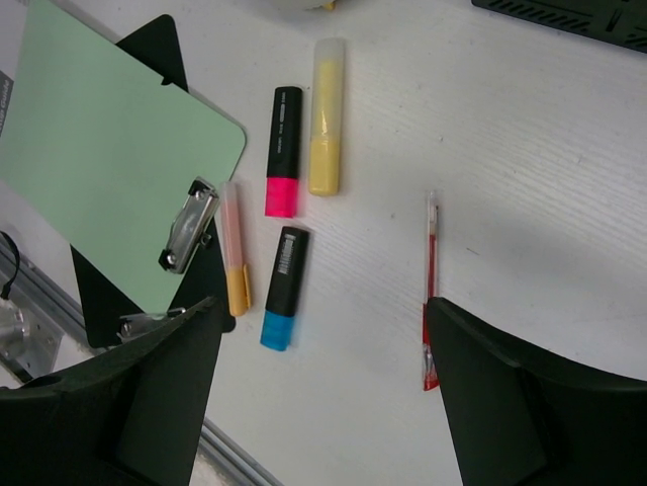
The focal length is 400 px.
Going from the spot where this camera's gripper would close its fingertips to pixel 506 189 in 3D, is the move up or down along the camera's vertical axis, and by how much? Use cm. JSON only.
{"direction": "up", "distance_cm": 6.1}

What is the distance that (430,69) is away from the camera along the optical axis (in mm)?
279

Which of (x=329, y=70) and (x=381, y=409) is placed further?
(x=381, y=409)

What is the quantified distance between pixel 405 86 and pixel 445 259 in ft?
0.421

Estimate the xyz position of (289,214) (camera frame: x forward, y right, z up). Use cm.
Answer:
(32.7, -3.2, 2.6)

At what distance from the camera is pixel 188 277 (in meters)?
0.390

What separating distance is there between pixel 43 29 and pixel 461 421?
53.8 cm

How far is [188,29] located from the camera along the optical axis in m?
0.364

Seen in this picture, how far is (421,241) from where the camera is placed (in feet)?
0.959

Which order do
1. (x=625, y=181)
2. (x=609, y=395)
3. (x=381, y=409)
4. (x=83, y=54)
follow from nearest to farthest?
(x=609, y=395)
(x=625, y=181)
(x=381, y=409)
(x=83, y=54)

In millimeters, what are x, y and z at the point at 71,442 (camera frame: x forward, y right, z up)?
(62, -40, -31)

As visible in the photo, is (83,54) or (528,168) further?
(83,54)

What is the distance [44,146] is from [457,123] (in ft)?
1.461

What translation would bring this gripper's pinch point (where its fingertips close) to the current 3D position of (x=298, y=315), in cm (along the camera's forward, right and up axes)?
(19.3, -2.4, -3.6)

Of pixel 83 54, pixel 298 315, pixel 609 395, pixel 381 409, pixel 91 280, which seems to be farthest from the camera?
pixel 91 280

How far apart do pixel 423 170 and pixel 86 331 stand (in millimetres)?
420

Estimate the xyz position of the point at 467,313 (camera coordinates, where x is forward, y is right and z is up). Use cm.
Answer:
(12.1, 4.3, -2.1)

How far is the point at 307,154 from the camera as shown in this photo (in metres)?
0.324

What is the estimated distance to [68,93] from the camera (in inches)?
16.52

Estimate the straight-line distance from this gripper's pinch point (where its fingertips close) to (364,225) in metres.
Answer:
0.168

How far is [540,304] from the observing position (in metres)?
0.263

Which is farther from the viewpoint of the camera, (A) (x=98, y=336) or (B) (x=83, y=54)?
(A) (x=98, y=336)

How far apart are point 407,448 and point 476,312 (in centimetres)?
12.3

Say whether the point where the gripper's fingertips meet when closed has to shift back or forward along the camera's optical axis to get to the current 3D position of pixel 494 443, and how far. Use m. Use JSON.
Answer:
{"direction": "back", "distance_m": 0.059}

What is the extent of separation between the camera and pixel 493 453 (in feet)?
0.298

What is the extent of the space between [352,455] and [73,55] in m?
0.476

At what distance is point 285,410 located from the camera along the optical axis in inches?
14.05
